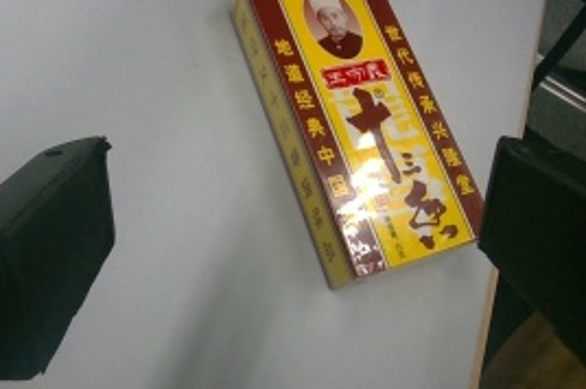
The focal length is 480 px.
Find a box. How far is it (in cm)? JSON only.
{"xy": [388, 191], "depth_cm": 15.9}
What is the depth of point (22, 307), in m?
0.07
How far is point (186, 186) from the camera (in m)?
0.17
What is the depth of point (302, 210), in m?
0.17
